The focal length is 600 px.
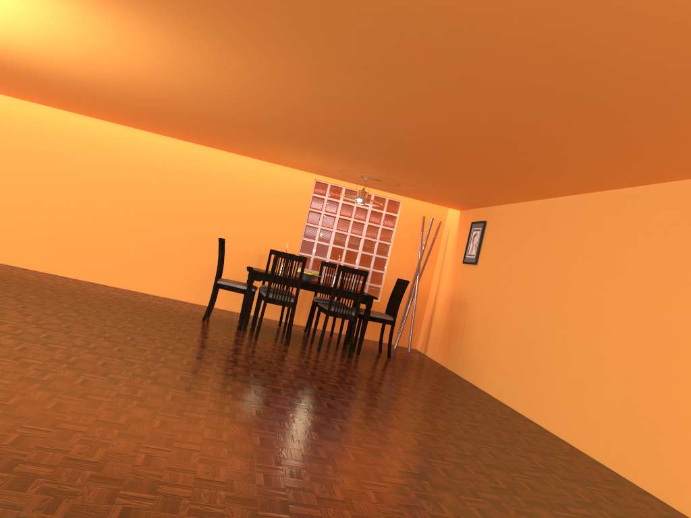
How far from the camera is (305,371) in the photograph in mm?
4317

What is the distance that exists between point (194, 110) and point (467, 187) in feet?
7.80

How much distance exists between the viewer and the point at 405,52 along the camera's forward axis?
2451 mm

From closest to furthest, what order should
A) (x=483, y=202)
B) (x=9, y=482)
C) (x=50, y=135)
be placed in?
(x=9, y=482)
(x=483, y=202)
(x=50, y=135)

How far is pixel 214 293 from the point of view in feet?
18.6

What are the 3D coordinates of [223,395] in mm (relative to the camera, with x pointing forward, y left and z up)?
(3147, 641, -719)

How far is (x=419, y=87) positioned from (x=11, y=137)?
5.36 meters

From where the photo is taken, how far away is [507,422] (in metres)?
4.13

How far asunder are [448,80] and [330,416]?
5.95 ft

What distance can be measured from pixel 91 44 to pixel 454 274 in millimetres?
4386

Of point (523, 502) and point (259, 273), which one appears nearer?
point (523, 502)

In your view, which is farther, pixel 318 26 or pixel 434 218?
pixel 434 218

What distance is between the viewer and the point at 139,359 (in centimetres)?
351

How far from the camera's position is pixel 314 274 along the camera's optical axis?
233 inches

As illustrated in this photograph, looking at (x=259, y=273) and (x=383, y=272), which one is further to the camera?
(x=383, y=272)

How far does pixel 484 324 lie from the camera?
556cm

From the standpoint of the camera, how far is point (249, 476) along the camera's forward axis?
213cm

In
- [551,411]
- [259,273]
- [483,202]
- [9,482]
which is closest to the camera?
[9,482]

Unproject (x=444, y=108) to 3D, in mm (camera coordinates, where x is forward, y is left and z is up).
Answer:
(3097, -512, 777)

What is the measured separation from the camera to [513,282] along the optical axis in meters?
5.18

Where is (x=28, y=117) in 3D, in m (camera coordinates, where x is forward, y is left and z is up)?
(6.46, 3.43, 1.53)

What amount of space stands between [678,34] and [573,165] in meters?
1.89

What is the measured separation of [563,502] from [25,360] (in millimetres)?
2628
